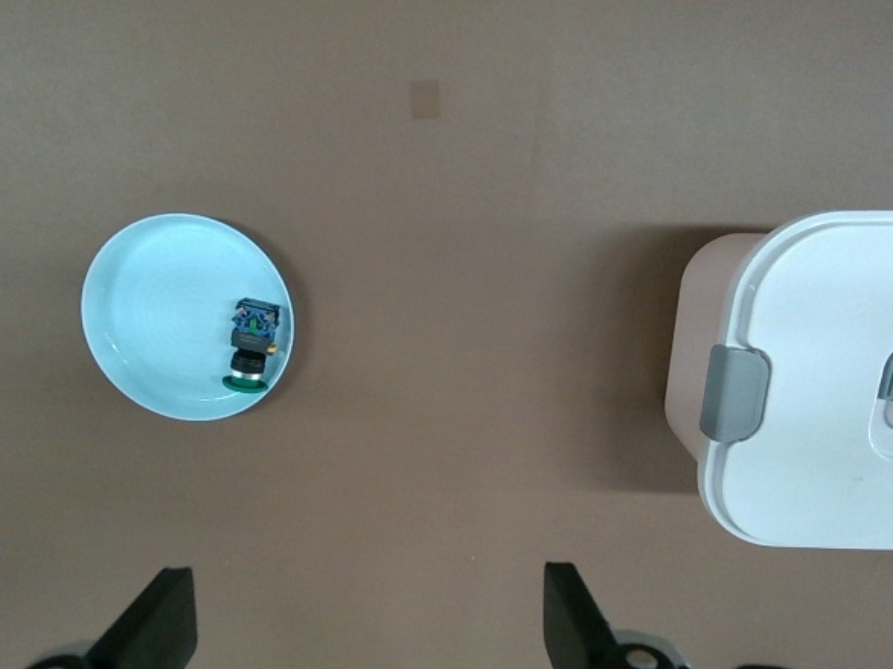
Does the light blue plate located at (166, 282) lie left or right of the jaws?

left

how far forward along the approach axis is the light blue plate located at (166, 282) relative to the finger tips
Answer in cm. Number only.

36.7

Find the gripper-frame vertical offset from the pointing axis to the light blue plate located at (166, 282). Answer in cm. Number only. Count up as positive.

9.1

